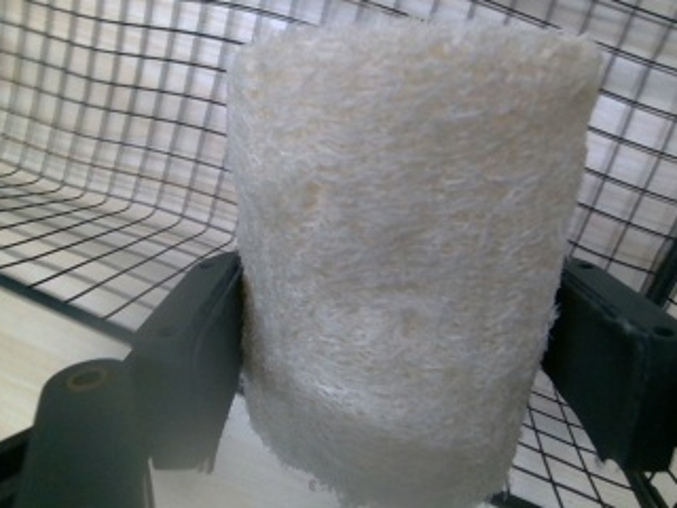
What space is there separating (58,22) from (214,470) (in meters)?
0.224

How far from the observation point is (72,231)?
228mm

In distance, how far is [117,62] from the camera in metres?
0.204

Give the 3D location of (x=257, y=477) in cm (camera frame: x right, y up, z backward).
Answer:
(-4.0, -10.9, -22.6)

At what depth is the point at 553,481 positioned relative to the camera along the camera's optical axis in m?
0.184

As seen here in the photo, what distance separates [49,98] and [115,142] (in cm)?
4.0

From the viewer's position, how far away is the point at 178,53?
0.196 meters

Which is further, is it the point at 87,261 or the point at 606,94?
the point at 87,261

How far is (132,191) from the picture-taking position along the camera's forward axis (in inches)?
8.43

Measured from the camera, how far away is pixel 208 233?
0.207m

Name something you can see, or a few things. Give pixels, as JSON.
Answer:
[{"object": "black wire basket", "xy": [60, 128]}]

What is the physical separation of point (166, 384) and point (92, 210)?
0.187m

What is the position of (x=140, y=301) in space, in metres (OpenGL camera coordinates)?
(-0.096, -0.023, -0.224)

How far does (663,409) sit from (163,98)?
8.06 inches

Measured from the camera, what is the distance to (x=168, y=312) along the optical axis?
74 mm

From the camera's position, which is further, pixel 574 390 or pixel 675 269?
pixel 675 269

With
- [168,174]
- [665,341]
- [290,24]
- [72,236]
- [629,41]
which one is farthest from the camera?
[72,236]

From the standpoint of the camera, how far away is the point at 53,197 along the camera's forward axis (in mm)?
227
